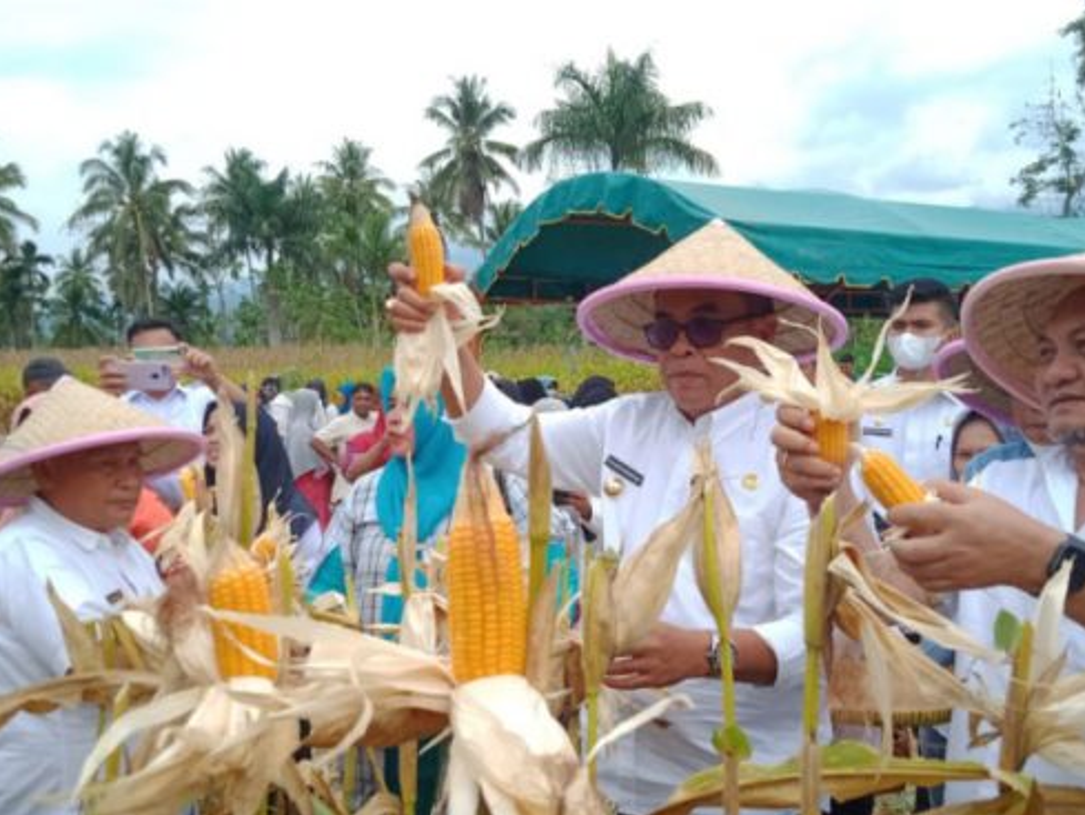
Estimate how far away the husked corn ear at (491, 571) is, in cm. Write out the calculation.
Edge pixels: (479, 459), (490, 676)
Real span ≈ 18.5 cm
Span in the image = √((490 - 479)² + (676 - 459)²) = 217 px
Focal length ≈ 1170 px
Depth = focal length × real span / span in the image = 1170 × 18.5 / 217 = 99.7 cm
